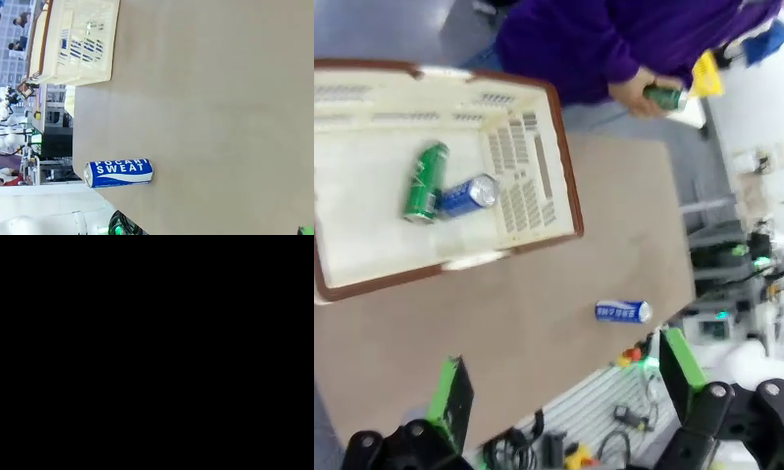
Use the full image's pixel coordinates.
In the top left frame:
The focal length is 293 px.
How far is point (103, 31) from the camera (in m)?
0.700
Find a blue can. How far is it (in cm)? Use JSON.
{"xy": [118, 173], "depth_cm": 50.6}
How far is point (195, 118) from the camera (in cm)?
45.4
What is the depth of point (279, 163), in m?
0.324
